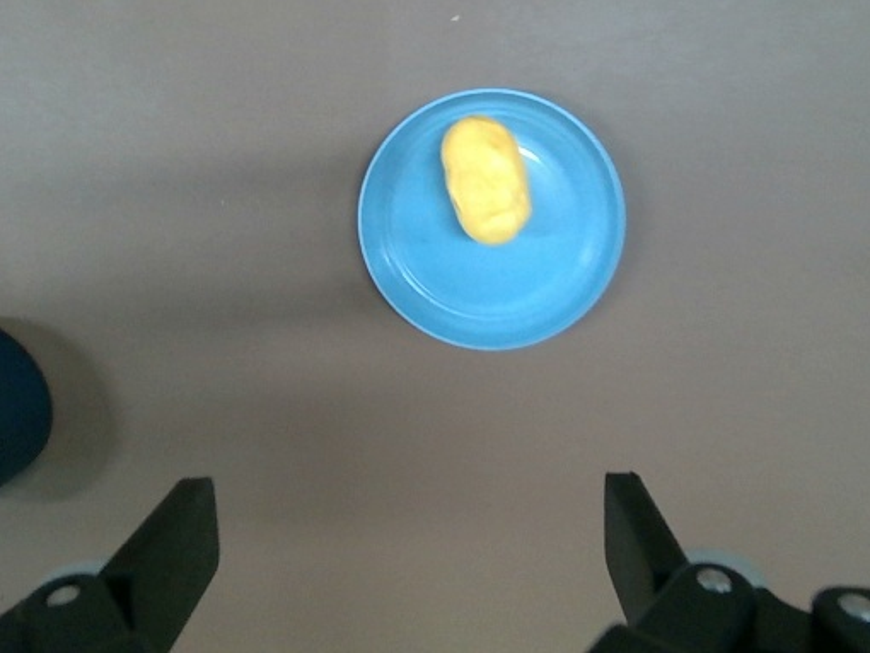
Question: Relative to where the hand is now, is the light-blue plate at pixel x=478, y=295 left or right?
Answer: right

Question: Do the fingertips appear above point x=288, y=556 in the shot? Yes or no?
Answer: Yes.

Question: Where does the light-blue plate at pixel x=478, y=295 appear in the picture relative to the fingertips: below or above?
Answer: Above.

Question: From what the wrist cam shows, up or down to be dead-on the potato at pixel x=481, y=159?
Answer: up

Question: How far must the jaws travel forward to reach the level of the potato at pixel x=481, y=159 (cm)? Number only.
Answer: 29.4

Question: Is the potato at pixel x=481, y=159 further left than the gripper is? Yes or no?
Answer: No.

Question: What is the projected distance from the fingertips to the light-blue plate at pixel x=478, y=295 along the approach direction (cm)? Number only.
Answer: 35.1

